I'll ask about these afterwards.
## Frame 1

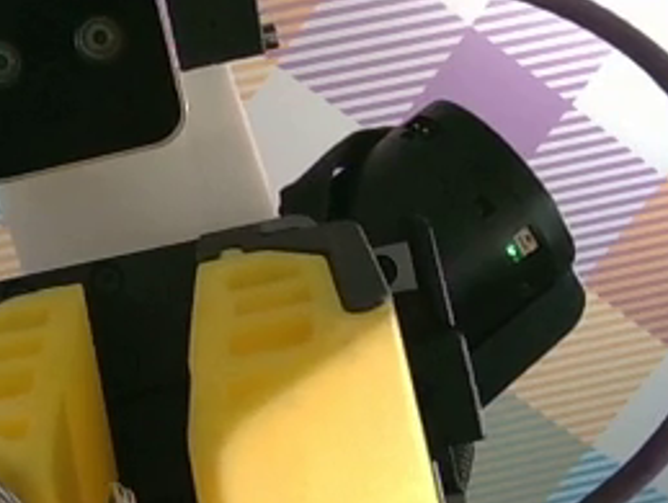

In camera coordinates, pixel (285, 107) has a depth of 63 cm.
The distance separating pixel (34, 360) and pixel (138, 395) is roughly 5 cm.
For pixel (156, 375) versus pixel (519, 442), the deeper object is pixel (519, 442).
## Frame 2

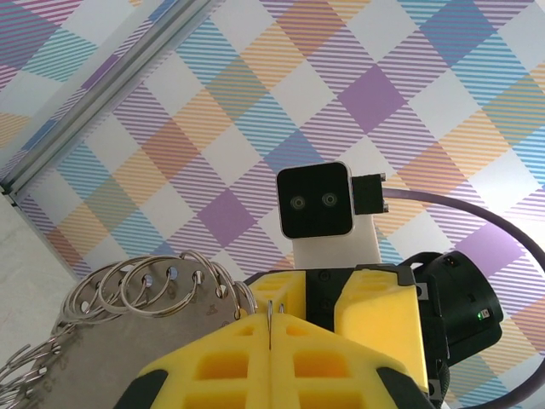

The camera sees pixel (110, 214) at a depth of 70 cm.
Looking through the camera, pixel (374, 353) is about 7 cm away.
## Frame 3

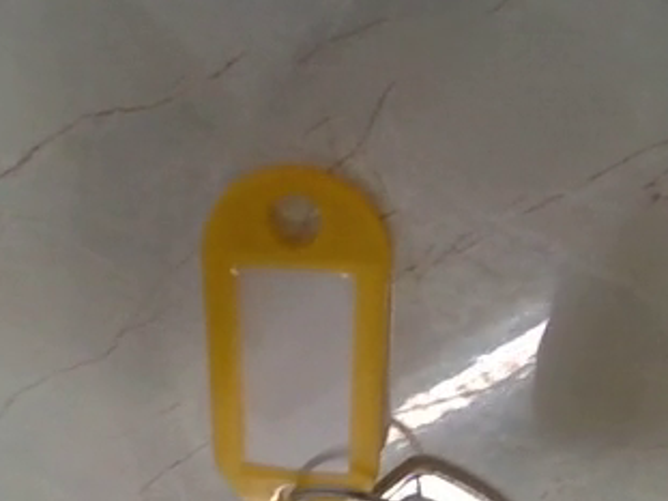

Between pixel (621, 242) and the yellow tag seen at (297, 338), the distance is 4 cm.
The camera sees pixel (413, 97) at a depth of 9 cm.
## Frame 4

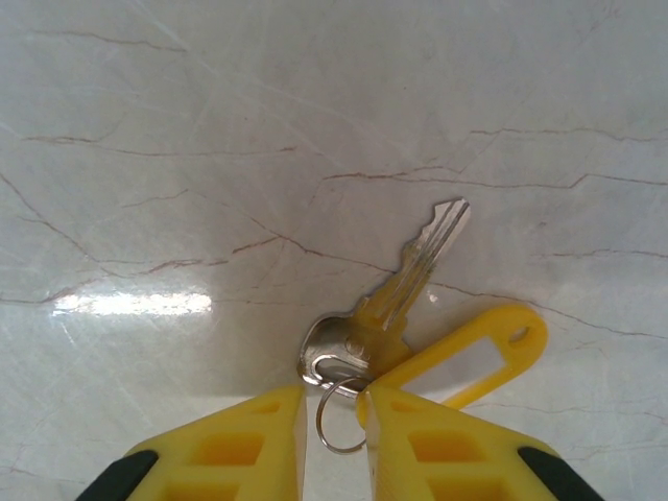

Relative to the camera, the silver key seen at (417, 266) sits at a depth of 9 cm.
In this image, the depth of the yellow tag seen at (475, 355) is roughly 10 cm.
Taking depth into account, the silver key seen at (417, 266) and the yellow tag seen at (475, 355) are 3 cm apart.
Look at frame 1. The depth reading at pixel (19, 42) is 17 cm.
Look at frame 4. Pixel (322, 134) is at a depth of 7 cm.
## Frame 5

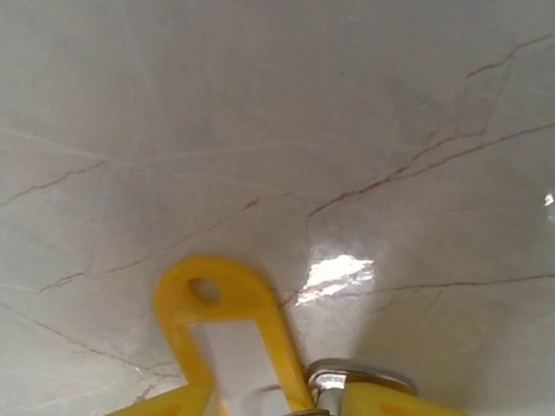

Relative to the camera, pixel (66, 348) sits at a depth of 10 cm.
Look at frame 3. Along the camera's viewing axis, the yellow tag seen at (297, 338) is 10 cm out.
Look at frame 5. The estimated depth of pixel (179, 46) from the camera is 7 cm.
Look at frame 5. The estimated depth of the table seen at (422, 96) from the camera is 6 cm.
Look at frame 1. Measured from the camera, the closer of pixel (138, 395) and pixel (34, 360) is pixel (34, 360).
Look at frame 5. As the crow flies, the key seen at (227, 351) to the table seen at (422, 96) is 6 cm.
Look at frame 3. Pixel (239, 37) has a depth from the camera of 9 cm.
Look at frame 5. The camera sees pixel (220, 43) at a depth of 6 cm.
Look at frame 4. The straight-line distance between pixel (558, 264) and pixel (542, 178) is 2 cm.
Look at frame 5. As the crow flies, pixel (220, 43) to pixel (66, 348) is 7 cm.
